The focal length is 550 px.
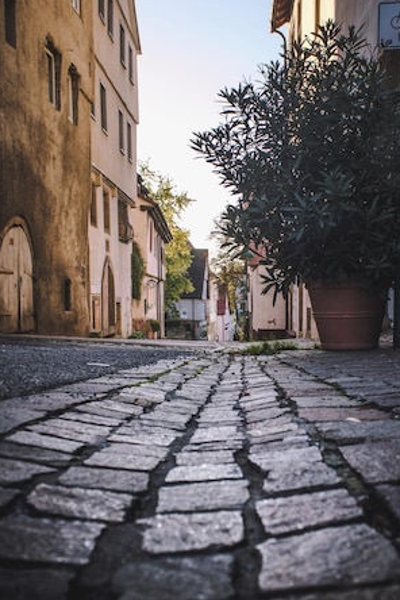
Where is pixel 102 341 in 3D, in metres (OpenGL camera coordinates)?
(-1.51, -0.63, -8.71)

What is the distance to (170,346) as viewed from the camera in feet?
27.0

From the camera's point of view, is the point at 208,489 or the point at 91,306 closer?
the point at 208,489

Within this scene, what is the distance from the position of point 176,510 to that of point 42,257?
32.1 feet

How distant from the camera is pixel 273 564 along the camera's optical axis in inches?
38.8

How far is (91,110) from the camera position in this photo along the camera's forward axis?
1384cm

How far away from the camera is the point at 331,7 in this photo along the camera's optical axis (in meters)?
10.6

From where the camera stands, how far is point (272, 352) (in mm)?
6307

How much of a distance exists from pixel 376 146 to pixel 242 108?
4.86 feet

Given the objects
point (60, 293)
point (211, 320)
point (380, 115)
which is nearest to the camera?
point (380, 115)

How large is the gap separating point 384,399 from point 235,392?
105cm

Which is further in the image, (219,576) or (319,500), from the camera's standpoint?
(319,500)

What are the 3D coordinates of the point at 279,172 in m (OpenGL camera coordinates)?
(0.77, 1.24, -5.29)

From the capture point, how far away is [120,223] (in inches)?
726

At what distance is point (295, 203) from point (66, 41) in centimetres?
899

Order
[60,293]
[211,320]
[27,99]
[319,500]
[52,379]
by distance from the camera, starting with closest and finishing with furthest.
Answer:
[319,500]
[52,379]
[27,99]
[60,293]
[211,320]

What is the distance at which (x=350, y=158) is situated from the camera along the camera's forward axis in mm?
5075

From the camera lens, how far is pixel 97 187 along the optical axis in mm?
15678

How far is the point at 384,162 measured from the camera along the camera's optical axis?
501cm

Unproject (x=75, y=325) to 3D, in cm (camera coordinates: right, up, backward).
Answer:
(-274, -54, -1240)

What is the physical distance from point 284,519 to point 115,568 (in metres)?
0.36

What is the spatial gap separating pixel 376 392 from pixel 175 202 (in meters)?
29.4

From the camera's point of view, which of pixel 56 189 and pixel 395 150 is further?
pixel 56 189
